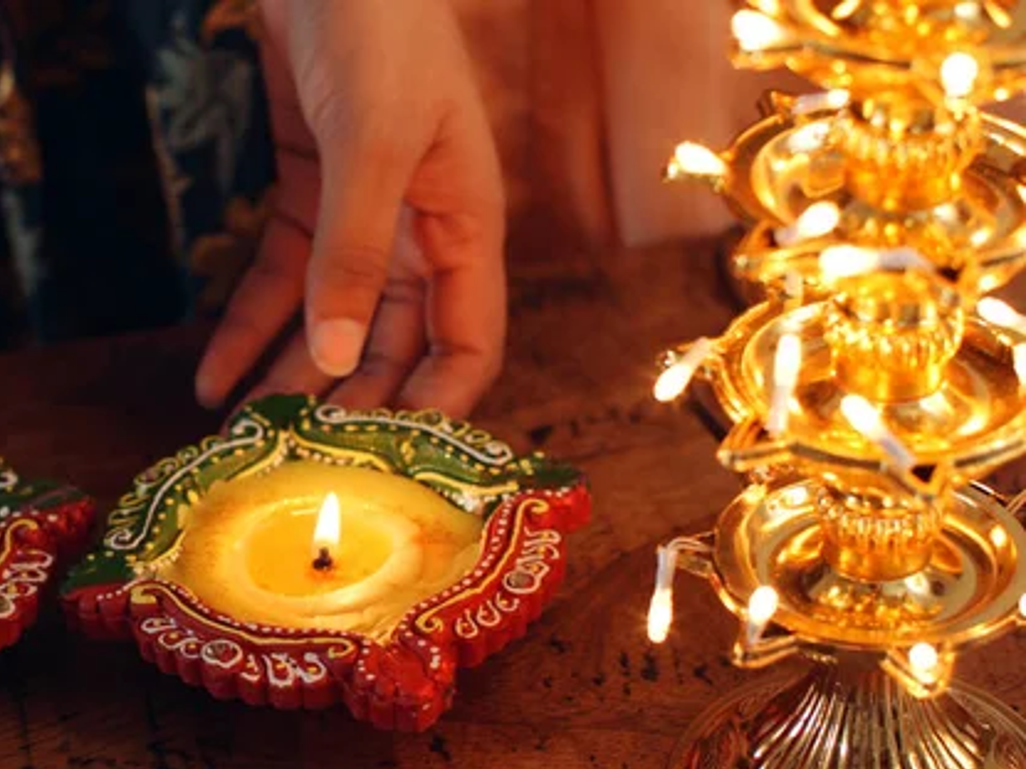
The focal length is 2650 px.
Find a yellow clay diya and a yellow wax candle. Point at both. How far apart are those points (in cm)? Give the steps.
Yellow clay diya: pixel (332, 560), depth ≈ 62.3 cm
Yellow wax candle: pixel (322, 547), depth ≈ 62.3 cm
Offset across the image ≈ 0.4 cm
Depth offset = 62.3 - 62.3 = 0.0 cm
Distance = √(offset across the image² + depth offset²) = √(0.4² + 0.0²) = 0.4 cm
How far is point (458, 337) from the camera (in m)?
0.717
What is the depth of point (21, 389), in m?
0.747
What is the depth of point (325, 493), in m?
0.656
